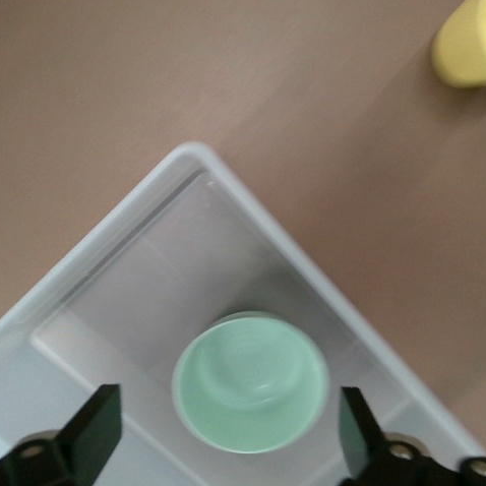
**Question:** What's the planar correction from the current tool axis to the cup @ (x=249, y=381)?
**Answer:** Right by 0.4 cm, then down by 8.0 cm.

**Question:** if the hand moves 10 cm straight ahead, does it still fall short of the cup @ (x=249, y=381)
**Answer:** Yes.

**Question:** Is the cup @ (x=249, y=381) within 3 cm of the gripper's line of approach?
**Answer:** No.

